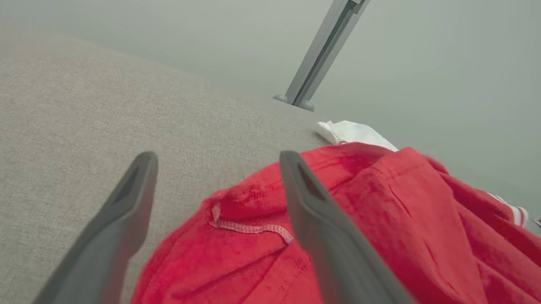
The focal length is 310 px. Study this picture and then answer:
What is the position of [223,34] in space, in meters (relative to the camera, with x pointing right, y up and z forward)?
(-0.101, 0.253, 0.639)

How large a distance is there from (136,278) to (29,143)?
0.13 metres

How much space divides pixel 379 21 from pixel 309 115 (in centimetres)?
37.5

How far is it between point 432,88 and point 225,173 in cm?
70.2

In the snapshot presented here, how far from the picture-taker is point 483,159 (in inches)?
37.87

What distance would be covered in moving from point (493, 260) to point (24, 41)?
489mm

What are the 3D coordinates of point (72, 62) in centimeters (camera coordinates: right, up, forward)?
(-21.3, 9.5, 29.9)

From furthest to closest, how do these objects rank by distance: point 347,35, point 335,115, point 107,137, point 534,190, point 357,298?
point 534,190 > point 335,115 > point 347,35 > point 107,137 > point 357,298

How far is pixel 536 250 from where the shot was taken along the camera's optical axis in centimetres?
28.1

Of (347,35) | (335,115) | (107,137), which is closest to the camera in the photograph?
(107,137)

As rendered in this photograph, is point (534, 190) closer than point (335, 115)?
No

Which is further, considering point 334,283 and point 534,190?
point 534,190

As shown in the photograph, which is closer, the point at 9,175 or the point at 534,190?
the point at 9,175

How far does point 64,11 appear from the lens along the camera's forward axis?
56.5 centimetres

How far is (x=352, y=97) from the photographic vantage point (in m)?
0.79

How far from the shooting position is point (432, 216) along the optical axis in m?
0.23

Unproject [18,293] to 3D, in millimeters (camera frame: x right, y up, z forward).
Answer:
(-123, -71, 141)

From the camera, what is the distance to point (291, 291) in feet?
0.63

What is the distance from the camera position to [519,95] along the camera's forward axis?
2.714 feet

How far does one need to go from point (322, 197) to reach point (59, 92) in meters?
0.27

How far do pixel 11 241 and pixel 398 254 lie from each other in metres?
0.22

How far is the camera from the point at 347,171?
26.0 cm

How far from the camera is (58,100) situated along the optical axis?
242 mm
